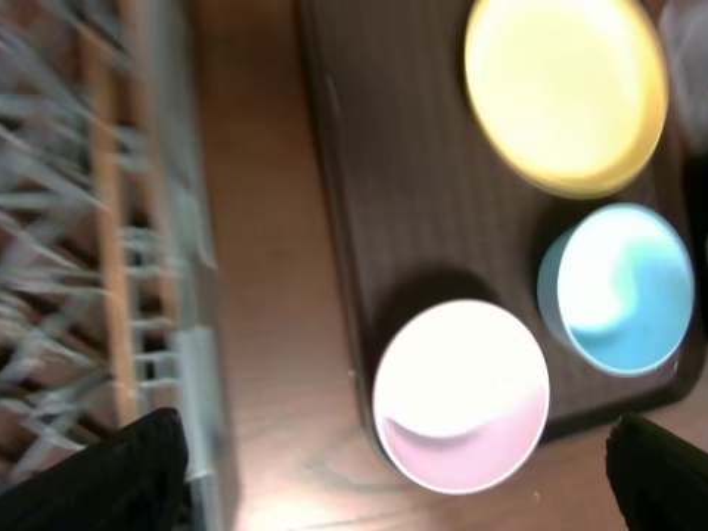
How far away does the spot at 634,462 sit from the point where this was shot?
0.081 metres

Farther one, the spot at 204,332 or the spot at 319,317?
The spot at 319,317

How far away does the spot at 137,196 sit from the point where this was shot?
0.302 metres

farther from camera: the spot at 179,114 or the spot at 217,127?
The spot at 217,127

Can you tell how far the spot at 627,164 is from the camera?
0.371 metres

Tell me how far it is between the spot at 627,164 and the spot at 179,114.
0.333 metres

